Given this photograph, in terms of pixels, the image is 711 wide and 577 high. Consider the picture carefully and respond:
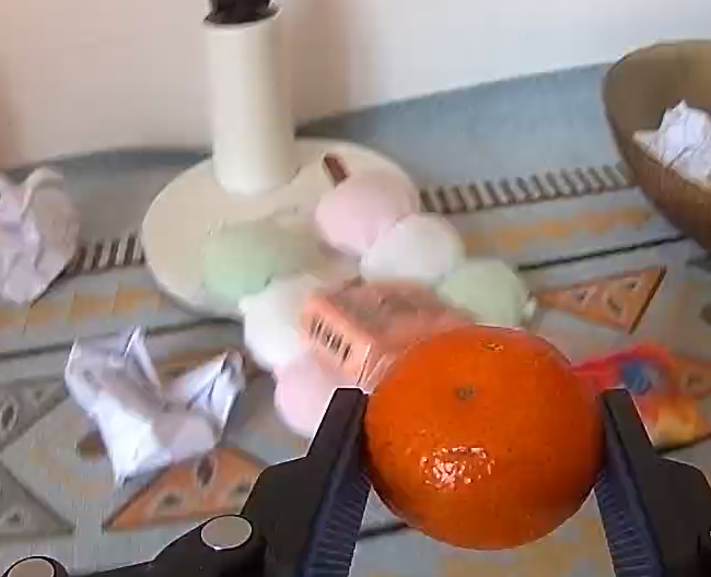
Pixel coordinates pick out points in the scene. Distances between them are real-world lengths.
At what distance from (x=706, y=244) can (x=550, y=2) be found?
0.223 m

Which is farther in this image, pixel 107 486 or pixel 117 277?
pixel 117 277

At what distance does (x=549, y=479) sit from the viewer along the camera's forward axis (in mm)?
95

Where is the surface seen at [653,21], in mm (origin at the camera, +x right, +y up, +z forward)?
(221, 202, 443)

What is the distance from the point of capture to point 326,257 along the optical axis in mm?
309

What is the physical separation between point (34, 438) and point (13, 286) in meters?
0.100

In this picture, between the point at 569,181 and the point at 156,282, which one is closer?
the point at 156,282

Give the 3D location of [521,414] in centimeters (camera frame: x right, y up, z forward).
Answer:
(2.4, -1.9, 9.8)

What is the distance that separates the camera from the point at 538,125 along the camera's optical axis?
17.98 inches

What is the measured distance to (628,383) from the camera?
24.7cm

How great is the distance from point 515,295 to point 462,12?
0.227 metres

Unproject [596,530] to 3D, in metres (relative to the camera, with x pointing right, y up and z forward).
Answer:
(0.085, -0.091, 0.224)

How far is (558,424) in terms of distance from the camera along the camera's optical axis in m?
0.098

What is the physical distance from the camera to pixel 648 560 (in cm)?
7.7

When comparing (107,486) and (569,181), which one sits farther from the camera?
(569,181)

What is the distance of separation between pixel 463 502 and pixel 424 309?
0.592 ft

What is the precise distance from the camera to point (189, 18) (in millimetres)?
393

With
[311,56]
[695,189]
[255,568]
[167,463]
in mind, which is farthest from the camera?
[311,56]

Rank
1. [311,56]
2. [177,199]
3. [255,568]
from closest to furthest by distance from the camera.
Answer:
1. [255,568]
2. [177,199]
3. [311,56]

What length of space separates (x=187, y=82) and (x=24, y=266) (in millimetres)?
165

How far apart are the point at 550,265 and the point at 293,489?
28.0 cm

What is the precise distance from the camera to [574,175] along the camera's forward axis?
41.3 centimetres

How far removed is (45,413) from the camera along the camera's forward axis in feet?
0.936
